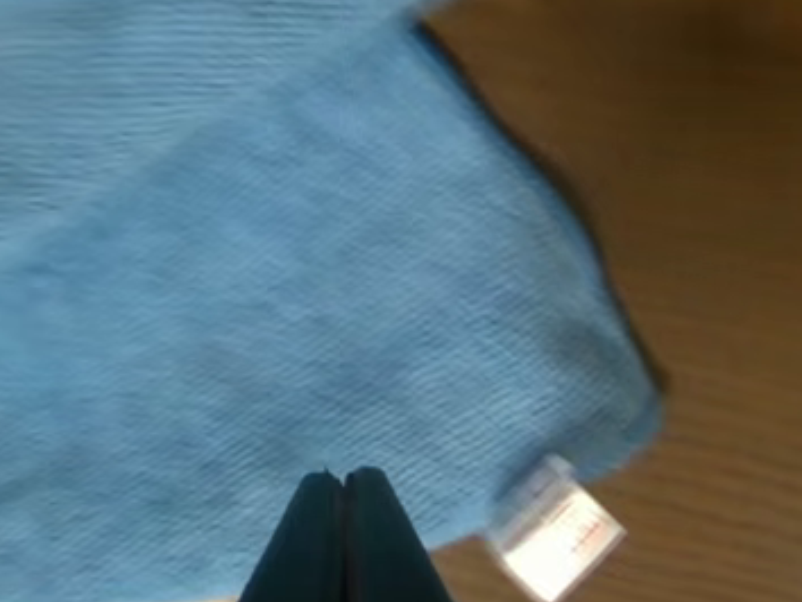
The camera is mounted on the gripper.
Not the length, the width: how wide is the small white tag? A rough figure will do.
=> 3 centimetres
How long would a straight line from the small white tag seen at (553, 532) to the cloth seen at (100, 250) be? A rough figure will do.
=> 12 centimetres
Estimate the camera's range to the small white tag. A rough figure will do.
=> 17 centimetres
